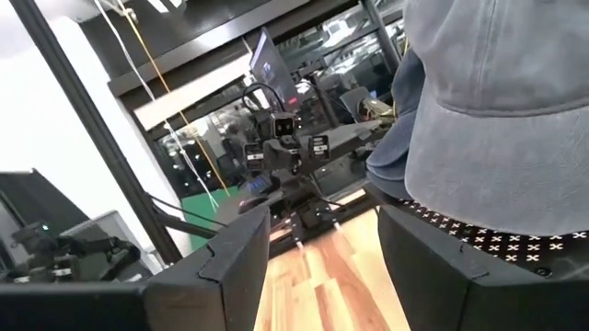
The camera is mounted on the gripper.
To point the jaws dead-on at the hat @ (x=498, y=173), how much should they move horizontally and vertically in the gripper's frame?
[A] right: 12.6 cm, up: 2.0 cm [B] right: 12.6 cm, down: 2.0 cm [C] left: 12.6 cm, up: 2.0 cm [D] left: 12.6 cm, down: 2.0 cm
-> B
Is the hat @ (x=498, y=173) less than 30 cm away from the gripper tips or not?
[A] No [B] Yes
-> B
